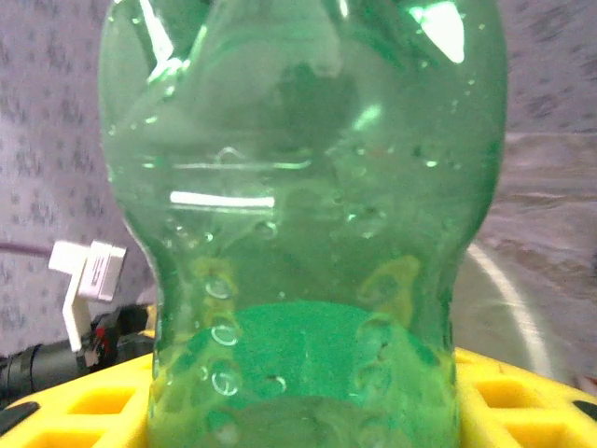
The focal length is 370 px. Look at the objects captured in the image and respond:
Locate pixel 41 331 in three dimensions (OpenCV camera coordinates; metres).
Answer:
(-0.469, 0.195, 0.655)

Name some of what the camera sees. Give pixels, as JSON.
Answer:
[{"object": "green bottle", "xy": [303, 233]}]

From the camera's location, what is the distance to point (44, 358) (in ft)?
0.812

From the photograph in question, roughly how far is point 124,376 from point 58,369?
226mm

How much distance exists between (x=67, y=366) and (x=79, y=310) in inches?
1.47

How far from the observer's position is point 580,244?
44.4 cm

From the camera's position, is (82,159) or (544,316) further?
(82,159)

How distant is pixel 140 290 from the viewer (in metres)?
0.795

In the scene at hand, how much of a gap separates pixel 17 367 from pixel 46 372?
1.9 cm

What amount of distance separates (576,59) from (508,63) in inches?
2.90

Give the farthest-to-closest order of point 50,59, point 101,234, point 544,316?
point 101,234, point 50,59, point 544,316

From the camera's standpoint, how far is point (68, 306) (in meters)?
0.247

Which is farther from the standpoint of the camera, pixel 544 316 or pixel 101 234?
pixel 101 234

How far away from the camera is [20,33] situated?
1.866 ft

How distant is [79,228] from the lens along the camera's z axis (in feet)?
2.240

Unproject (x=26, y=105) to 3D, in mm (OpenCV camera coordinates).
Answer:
(-446, -195, 588)

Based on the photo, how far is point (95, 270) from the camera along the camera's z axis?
0.842 feet

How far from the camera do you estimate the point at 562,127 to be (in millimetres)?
534
